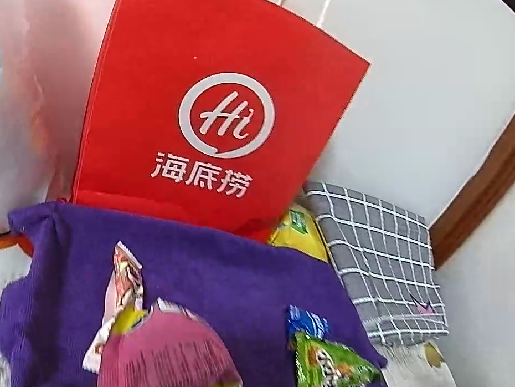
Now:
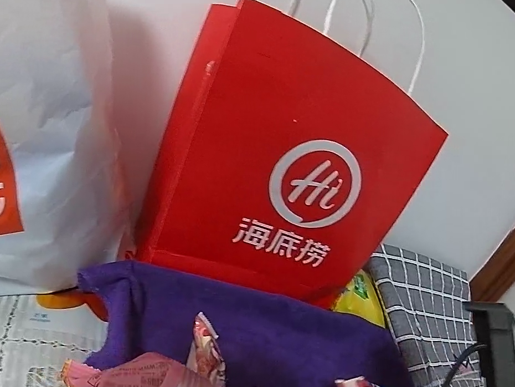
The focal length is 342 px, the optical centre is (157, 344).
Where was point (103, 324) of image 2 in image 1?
[29, 259]
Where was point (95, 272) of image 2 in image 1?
[21, 213]
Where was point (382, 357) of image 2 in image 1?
[325, 290]
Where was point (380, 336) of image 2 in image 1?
[321, 269]
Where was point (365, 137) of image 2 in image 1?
[273, 68]
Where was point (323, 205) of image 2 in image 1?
[237, 135]
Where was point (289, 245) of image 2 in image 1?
[208, 177]
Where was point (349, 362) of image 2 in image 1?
[288, 294]
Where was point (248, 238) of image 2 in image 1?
[166, 172]
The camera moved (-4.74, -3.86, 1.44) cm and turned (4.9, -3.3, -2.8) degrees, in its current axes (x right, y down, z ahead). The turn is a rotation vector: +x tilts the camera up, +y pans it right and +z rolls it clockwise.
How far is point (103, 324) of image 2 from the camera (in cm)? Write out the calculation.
Match in image 1: (29, 259)
Lens distortion: too large to triangulate
Depth ≈ 28.3 cm
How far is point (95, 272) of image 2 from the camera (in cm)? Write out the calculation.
Match in image 1: (21, 213)
Lens distortion: too large to triangulate
Depth ≈ 26.6 cm
